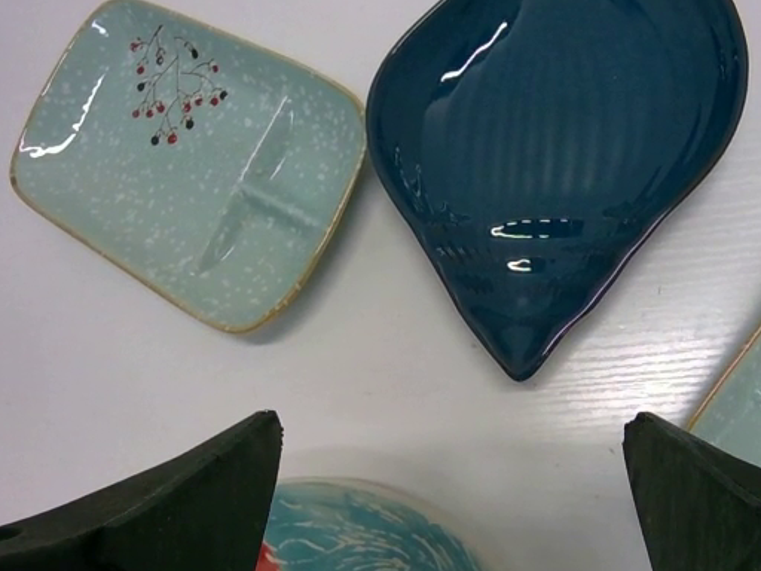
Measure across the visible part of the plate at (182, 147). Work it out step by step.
Real span ≈ 13.9 cm
Edge pixels: (127, 269), (253, 45)
Span in pixels = sqrt((253 - 127)^2 + (269 - 45)^2) = 257 px
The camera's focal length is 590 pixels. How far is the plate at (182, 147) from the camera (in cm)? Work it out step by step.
Distance from the camera = focal length * real span / span in pixels = 590 * 13.9 / 257 = 31.9 cm
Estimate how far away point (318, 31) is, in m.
0.319
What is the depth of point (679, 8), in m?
0.237
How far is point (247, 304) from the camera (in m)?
0.293
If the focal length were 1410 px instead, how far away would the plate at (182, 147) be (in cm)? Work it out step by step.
Distance from the camera = focal length * real span / span in pixels = 1410 * 13.9 / 257 = 76.3 cm
